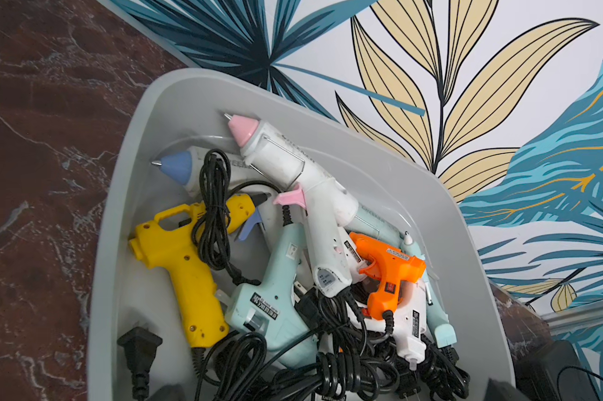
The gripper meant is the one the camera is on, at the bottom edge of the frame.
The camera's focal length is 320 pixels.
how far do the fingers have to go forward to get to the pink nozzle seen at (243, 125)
0.247 metres.

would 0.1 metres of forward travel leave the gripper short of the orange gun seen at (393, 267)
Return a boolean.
True

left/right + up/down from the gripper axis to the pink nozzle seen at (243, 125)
0.088 metres to the left, 0.026 metres up.

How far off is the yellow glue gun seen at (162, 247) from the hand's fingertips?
0.213 metres.

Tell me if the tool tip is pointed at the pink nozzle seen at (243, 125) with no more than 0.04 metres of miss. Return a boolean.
False

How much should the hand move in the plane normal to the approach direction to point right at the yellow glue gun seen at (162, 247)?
0.139 metres to the left, 0.047 metres down.

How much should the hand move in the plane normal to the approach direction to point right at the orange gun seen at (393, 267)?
0.067 metres to the right, 0.122 metres down.

